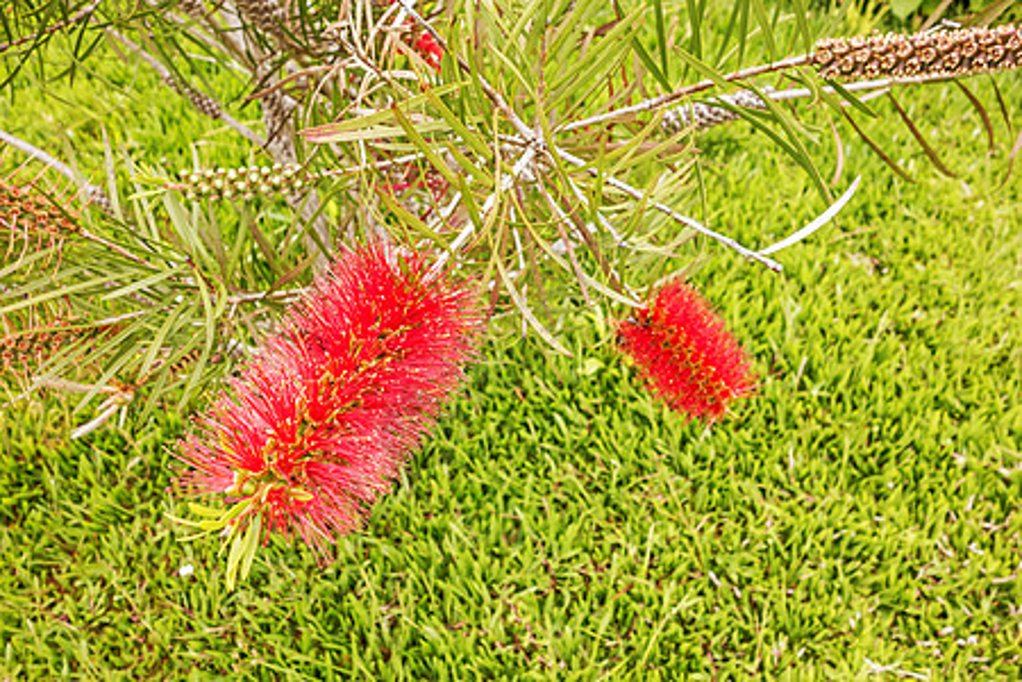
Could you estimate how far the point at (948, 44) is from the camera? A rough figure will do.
299 millimeters
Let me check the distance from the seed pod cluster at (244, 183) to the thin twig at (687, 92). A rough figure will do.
160 millimeters
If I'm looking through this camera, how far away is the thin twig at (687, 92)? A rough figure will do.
351 millimeters
